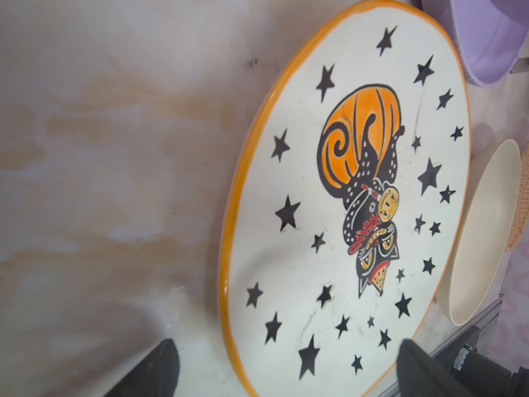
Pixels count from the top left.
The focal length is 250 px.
Still short of the lilac plate at (484, 14) after the jaws advance 3 inches straight ahead? (Y/N)

Y.

alignment move for the lilac plate at (484, 14)? (Unit: inches)

6.5 inches right / 5.0 inches up.

Compared with the jaws, is the star-patterned plate at (346, 204) on the left or the right?

Right.

After going 1 inch forward, am I still short of the star-patterned plate at (346, 204)? (Y/N)

Y.

